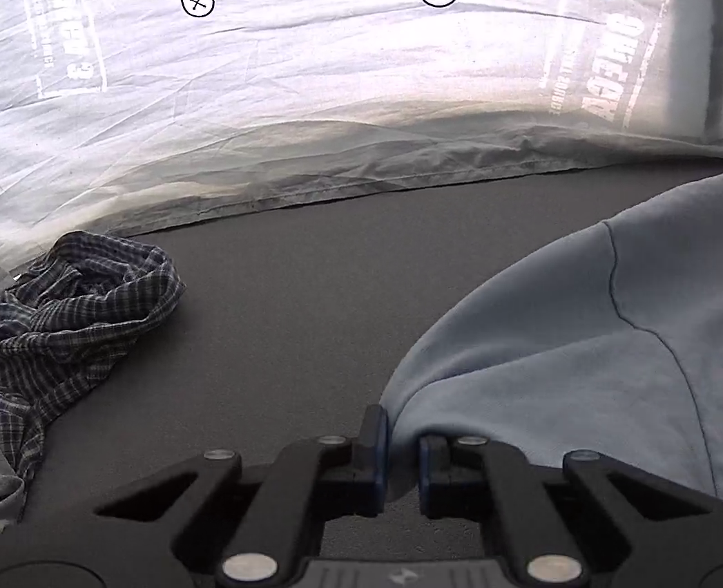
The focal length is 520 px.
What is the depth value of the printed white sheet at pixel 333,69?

Depth: 40.1 cm.

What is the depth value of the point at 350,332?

Depth: 31.8 cm.

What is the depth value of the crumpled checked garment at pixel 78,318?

Depth: 34.4 cm.

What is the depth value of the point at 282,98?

Depth: 42.8 cm.

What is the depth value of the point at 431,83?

Depth: 39.9 cm.

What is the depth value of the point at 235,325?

Depth: 35.3 cm.

